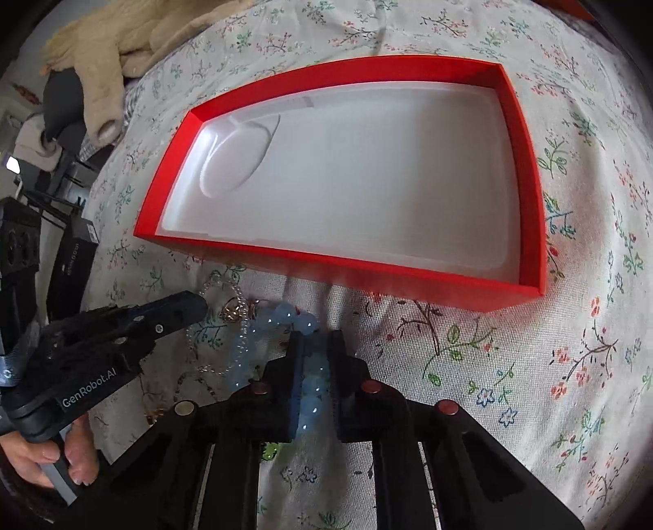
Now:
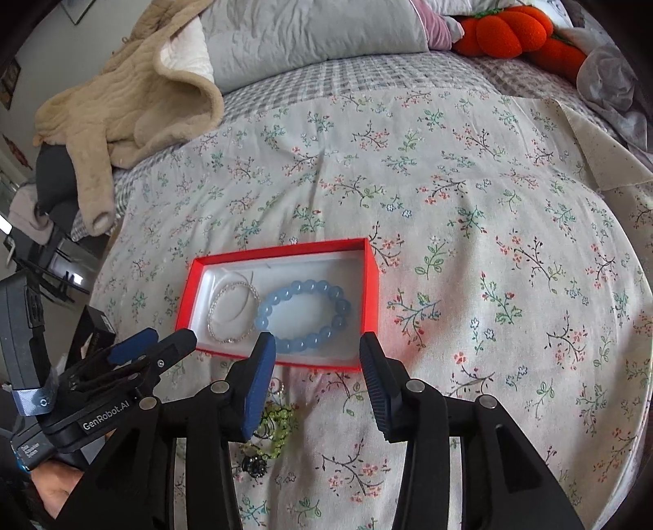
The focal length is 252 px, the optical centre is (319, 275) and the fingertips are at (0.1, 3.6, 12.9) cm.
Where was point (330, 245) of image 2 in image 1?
[433, 67]
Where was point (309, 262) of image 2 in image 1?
[389, 95]
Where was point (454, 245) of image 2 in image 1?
[575, 148]
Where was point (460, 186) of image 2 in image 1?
[566, 91]
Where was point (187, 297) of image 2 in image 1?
[167, 165]
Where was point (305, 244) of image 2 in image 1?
[384, 59]
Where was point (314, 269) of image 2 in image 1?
[398, 107]
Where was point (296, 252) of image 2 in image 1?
[365, 78]
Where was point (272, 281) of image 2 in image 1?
[314, 127]
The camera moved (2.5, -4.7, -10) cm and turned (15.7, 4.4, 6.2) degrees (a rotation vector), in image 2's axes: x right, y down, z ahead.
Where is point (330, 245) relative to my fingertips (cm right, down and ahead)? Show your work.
Same point in image 1: (433, 67)
Lens distortion: too large to triangulate
Depth ≈ 19.4 cm
Right of the camera = (x - centre x) * depth / focal length = (330 - 319) * 19.4 / 252 = 0.8 cm
Down from the camera = (y - centre y) * depth / focal length = (245 - 275) * 19.4 / 252 = -2.3 cm
Offset = (right, down, depth) - fingertips = (0.8, -2.3, 19.4) - (0.1, 3.6, 12.9) = (0.7, -5.9, 6.5) cm
Between the fingers? no
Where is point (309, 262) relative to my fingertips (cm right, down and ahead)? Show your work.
Same point in image 1: (389, 95)
Lens distortion: too large to triangulate
Depth ≈ 20.7 cm
Right of the camera = (x - centre x) * depth / focal length = (309 - 319) * 20.7 / 252 = -0.8 cm
Down from the camera = (y - centre y) * depth / focal length = (262 - 275) * 20.7 / 252 = -1.1 cm
Offset = (right, down, depth) - fingertips = (-0.8, -1.1, 20.7) - (0.1, 3.6, 12.9) = (-0.9, -4.7, 7.8) cm
Between the fingers? no
